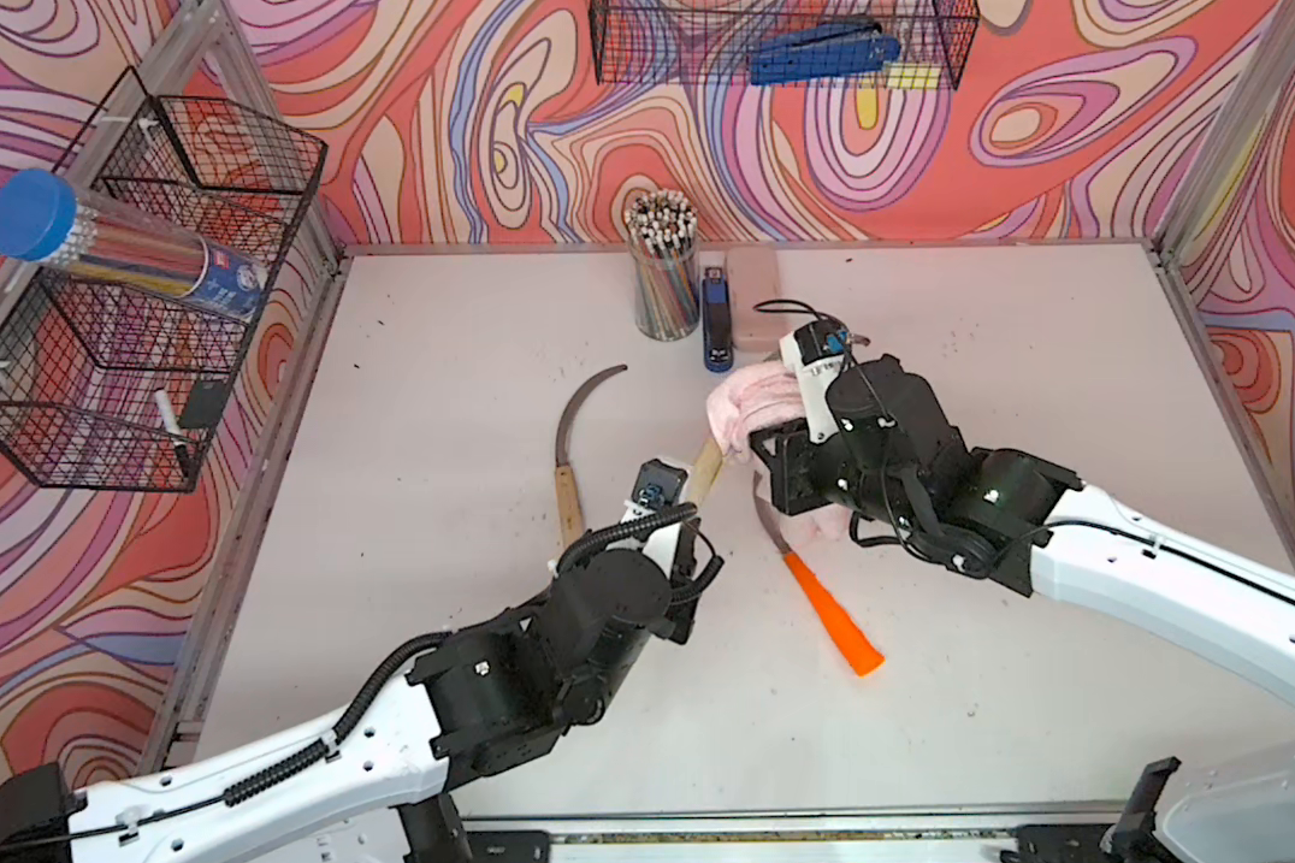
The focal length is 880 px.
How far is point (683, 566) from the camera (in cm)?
66.8
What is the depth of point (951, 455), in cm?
59.3
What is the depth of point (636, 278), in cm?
106.9
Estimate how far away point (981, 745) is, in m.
0.829
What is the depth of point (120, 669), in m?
0.837
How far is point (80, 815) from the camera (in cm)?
43.9
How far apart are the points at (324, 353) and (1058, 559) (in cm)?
92.4
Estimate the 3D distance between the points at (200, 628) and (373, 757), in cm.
57.0
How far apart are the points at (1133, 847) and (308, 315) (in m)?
1.108
